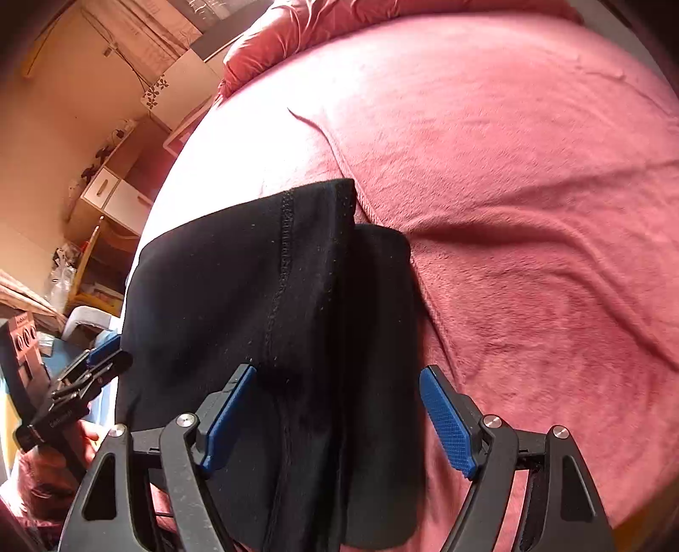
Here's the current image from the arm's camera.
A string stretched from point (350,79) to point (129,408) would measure fifty-seven centimetres.
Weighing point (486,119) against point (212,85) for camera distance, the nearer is point (486,119).
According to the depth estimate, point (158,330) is eighteen centimetres from the camera.
